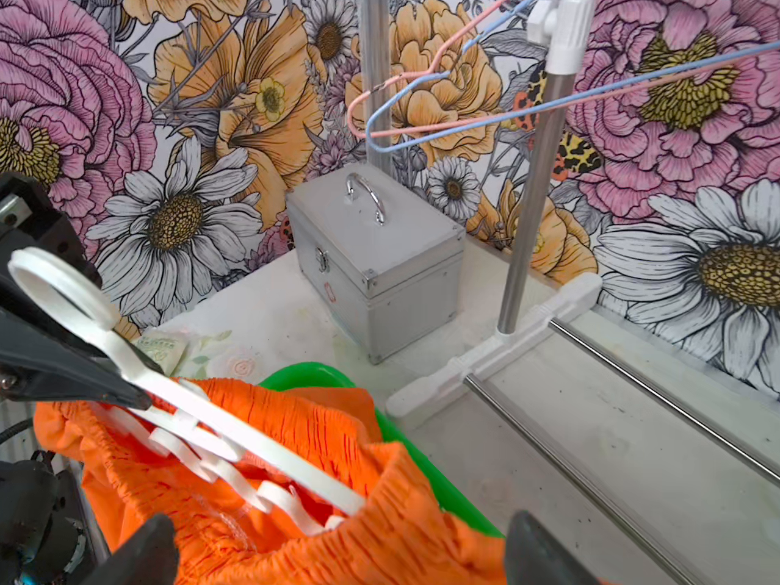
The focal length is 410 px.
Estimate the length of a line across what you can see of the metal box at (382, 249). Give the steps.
Physical size: about 28.4 cm
Opposite edges: (328, 174), (438, 326)
Size in the image = sqrt((438 - 328)^2 + (326 - 174)^2) = 188 px
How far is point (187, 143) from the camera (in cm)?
64.6
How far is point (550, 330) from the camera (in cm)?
60.0
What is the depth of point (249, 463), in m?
0.181
